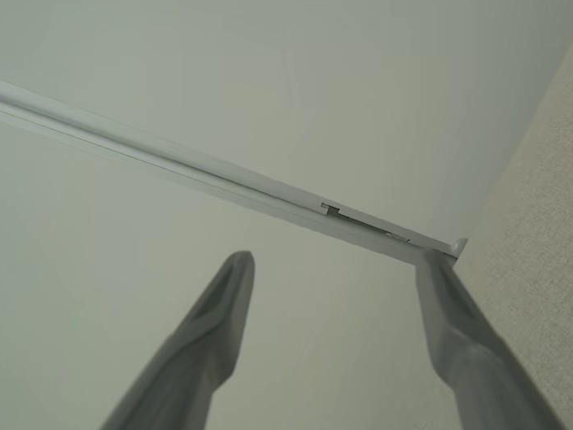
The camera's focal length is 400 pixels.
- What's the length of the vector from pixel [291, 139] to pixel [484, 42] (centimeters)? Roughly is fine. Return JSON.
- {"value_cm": 34}
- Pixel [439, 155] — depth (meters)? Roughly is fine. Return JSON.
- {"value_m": 0.67}
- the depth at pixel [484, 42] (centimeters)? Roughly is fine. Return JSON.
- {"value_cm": 60}
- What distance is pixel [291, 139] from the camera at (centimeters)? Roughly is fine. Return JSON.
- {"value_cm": 69}
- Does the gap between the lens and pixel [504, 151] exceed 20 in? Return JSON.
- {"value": true}
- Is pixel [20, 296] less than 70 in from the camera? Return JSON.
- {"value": true}
